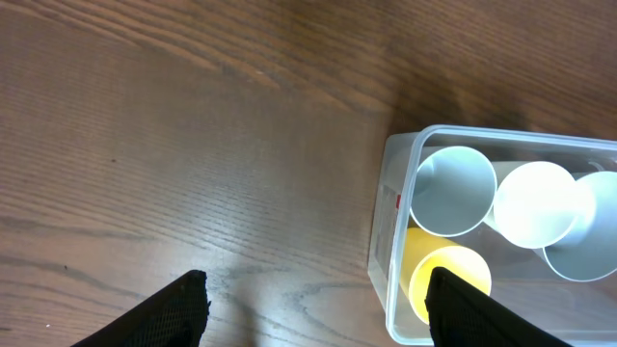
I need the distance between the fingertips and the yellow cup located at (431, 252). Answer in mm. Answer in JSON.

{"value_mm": 203}

